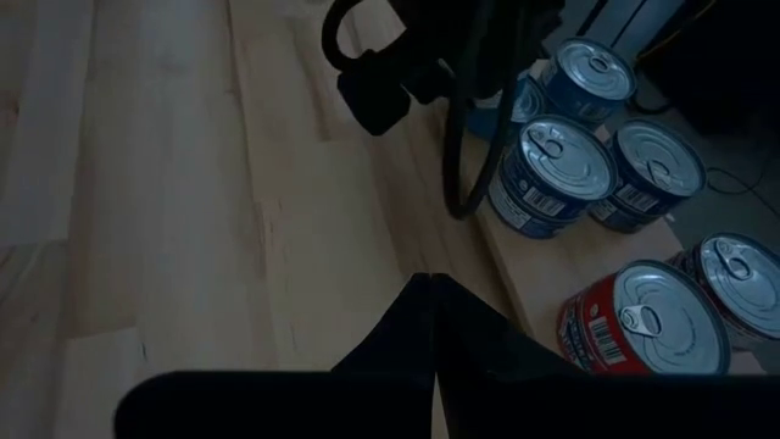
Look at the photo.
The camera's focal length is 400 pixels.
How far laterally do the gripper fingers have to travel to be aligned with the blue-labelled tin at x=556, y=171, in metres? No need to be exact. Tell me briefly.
Best guess: 0.12 meters right.
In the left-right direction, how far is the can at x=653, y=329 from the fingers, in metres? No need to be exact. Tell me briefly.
0.16 meters right or so.
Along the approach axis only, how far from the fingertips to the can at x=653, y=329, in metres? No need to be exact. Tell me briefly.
0.11 meters or so.
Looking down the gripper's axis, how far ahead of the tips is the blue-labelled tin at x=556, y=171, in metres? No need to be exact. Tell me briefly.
Something like 0.20 meters.
